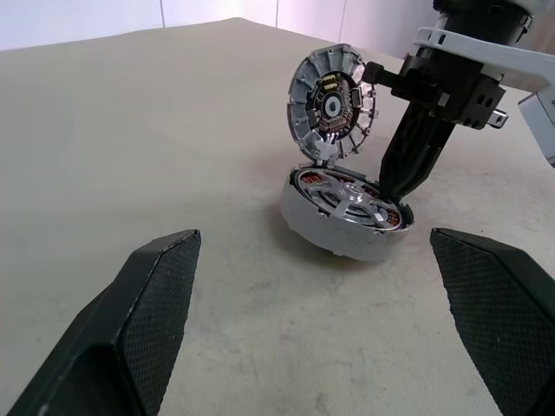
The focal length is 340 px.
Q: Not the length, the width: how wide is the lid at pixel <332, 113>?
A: 6.9 centimeters
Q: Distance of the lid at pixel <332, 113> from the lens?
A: 25.1 centimeters
